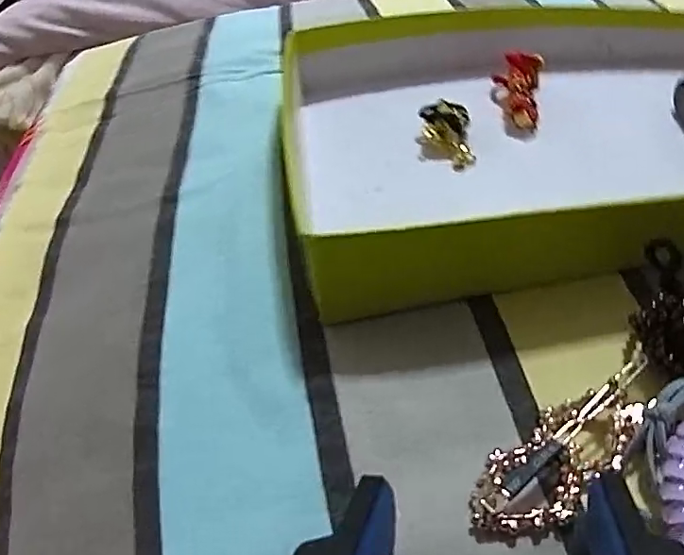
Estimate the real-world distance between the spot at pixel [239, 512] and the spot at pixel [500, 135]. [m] 0.174
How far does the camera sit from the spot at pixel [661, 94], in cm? 24.5
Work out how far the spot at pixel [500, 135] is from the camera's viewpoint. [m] 0.227
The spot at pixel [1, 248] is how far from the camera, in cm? 22.3
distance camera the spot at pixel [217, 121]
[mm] 264
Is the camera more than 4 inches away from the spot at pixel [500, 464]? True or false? true
